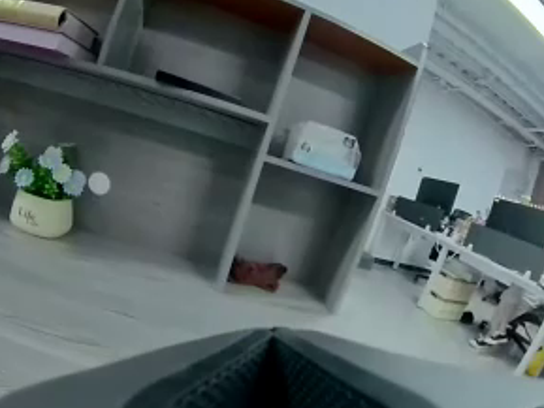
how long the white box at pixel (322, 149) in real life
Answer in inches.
I'd put the white box at pixel (322, 149) at 5.6 inches.
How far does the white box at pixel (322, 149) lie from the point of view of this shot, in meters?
Somewhere near 0.523 meters.
